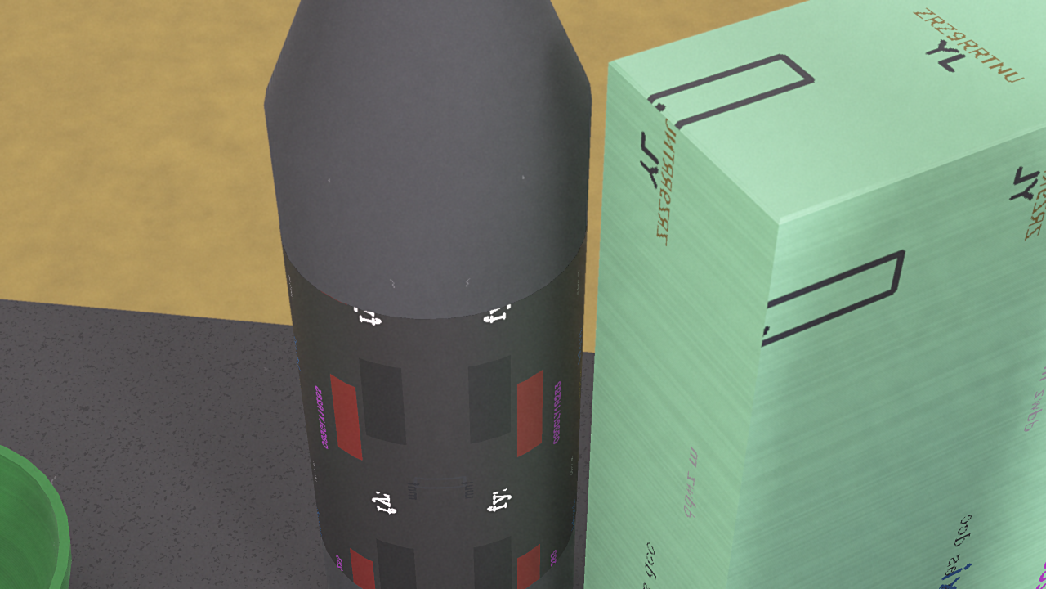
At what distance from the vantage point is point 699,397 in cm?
32.9

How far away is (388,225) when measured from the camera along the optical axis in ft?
1.10

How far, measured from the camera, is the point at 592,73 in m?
2.34

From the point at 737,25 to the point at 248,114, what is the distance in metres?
1.99

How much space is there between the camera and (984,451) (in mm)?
371

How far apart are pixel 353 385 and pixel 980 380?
147 millimetres

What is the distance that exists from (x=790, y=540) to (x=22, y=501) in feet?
0.81

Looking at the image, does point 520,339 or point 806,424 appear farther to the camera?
point 520,339

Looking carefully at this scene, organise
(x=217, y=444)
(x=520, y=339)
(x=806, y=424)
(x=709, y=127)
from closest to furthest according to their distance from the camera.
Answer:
(x=709, y=127) → (x=806, y=424) → (x=520, y=339) → (x=217, y=444)

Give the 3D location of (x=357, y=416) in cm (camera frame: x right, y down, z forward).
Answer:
(-4.1, 3.0, 38.2)

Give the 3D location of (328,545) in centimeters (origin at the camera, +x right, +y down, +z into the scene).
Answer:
(-5.5, 7.1, 43.8)

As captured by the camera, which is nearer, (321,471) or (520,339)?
(520,339)

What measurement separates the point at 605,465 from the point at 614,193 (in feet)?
0.28

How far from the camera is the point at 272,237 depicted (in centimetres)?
204.7

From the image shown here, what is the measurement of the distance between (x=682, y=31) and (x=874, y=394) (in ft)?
7.05

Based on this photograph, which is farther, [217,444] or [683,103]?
[217,444]

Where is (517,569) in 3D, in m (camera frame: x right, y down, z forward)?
(-0.001, 0.076, 0.425)

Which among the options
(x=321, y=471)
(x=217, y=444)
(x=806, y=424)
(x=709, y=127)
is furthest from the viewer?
(x=217, y=444)

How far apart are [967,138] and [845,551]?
0.378 feet

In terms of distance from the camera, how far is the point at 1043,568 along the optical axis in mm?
430

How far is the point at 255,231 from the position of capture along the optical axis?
2.06 m

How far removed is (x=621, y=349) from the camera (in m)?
0.36

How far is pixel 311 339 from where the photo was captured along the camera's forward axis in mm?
377
